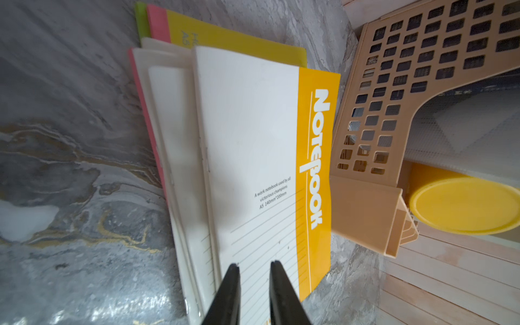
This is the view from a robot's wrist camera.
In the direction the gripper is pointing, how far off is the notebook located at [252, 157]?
around 1.7 in

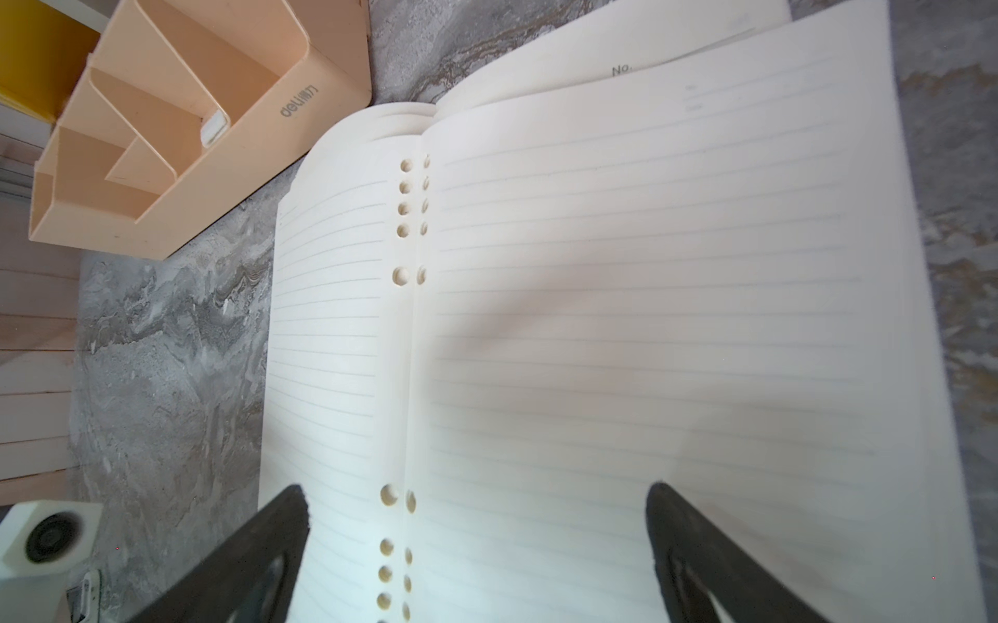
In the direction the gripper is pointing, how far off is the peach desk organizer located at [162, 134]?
around 8.8 in

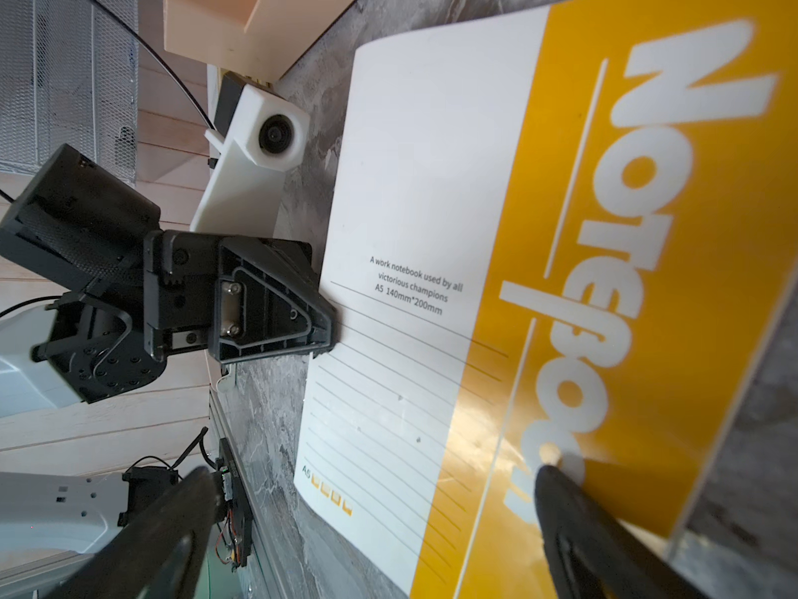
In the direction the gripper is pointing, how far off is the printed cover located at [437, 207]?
around 2.6 in

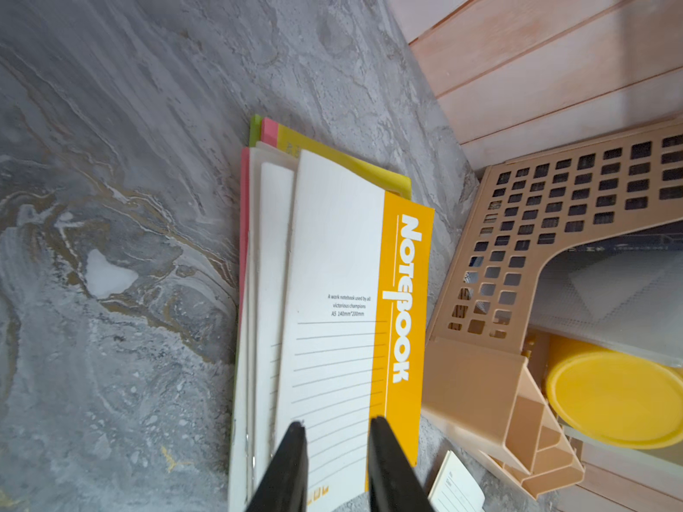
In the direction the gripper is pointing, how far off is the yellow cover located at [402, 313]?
around 4.6 in

